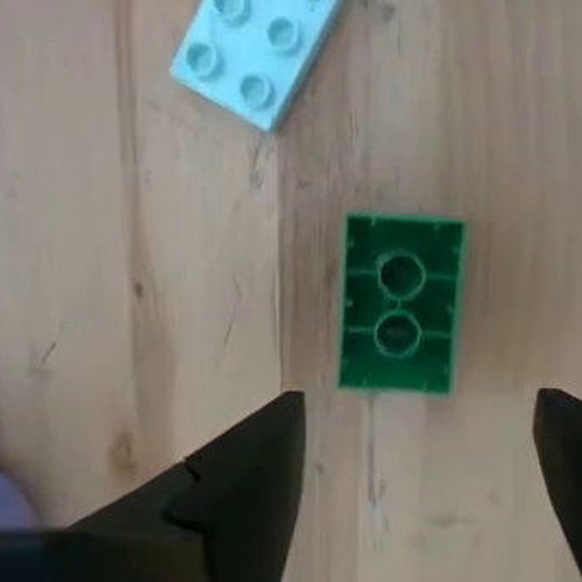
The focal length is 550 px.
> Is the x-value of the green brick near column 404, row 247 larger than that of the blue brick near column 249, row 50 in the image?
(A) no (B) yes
(B) yes
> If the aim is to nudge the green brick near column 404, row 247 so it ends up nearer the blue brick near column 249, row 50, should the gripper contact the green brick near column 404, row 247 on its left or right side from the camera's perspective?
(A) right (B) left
(A) right
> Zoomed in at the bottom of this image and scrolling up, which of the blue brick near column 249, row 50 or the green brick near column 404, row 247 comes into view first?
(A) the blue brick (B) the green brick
(B) the green brick
